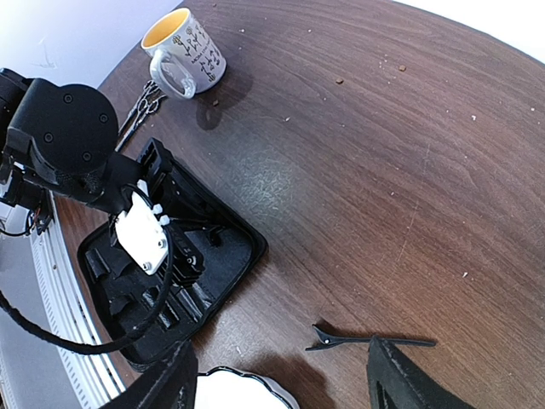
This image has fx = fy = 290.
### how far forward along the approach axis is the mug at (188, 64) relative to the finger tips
I'd say 14.1 inches.

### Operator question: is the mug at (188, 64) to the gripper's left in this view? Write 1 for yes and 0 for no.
1

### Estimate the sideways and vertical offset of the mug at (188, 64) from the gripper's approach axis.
Move 5.1 inches left and 4.8 inches up.

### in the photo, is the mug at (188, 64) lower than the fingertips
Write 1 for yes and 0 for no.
0.

